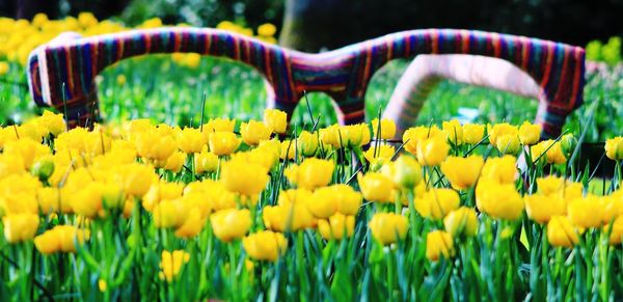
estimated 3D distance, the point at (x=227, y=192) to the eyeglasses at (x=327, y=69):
155 cm.
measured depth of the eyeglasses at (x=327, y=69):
408 cm.
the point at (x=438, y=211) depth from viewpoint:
256 cm.
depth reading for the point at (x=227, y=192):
257 cm.
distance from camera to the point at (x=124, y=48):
393 cm.
